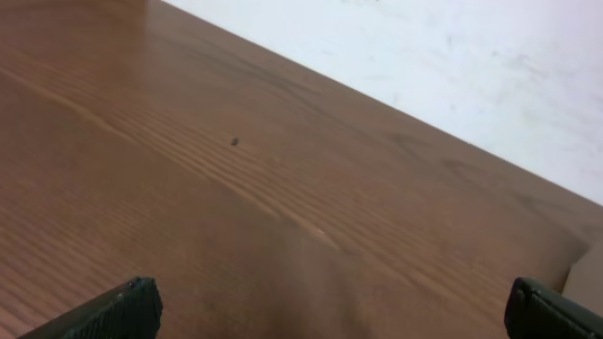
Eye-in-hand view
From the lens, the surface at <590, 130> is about 19.9 inches away.
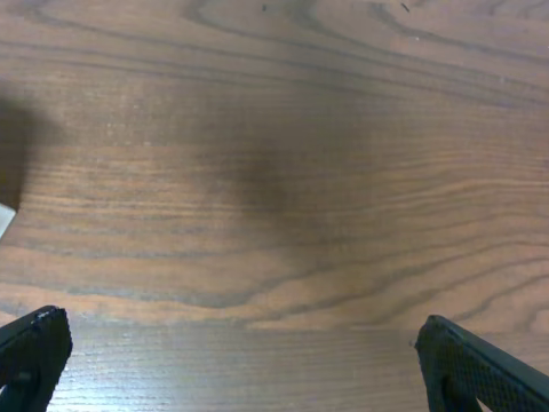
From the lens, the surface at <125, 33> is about 11.5 inches away.
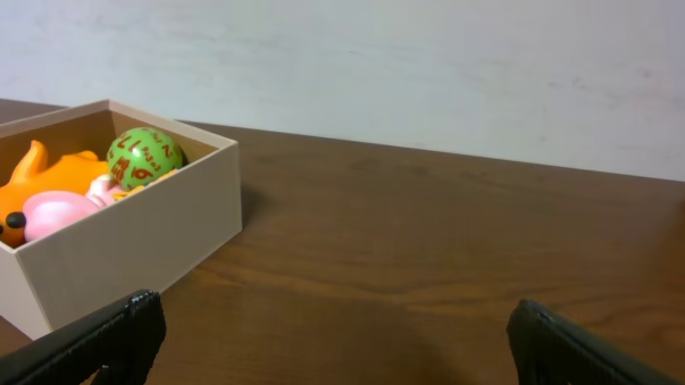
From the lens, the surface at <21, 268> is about 7.8 inches away.
